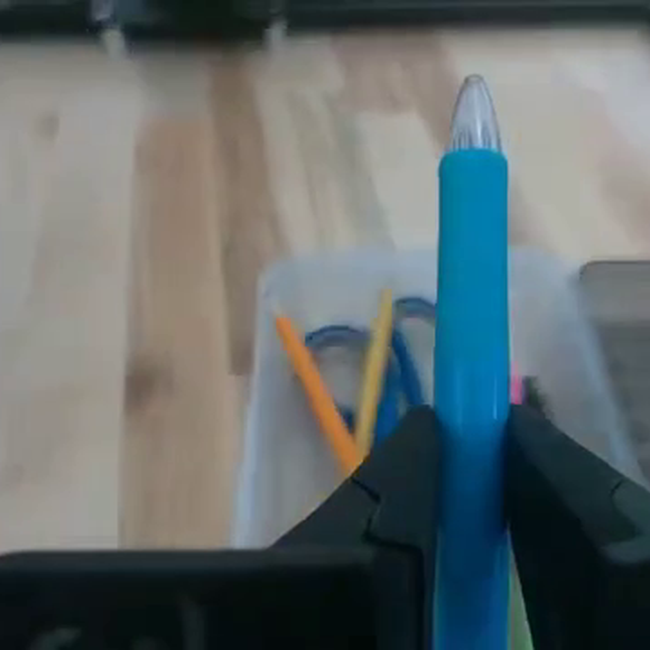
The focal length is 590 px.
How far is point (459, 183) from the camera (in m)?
0.107
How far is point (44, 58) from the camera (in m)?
0.376
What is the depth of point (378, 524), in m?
0.063
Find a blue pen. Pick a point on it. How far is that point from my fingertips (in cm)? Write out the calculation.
Where the fingertips would meet: at (467, 429), depth ≈ 10.9 cm
Blue pen: at (472, 333), depth ≈ 10.1 cm
Ahead = object depth - fingertip depth = 10.1 - 10.9 = -0.8 cm
Right of the fingertips ≈ 0.0 cm
Down from the fingertips ≈ -1.8 cm
Straight-line distance = √(ahead² + right² + down²) = √((-0.8)² + 0.0² + (-1.8)²) = 2.0 cm
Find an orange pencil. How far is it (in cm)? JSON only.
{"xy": [331, 425], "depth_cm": 21.1}
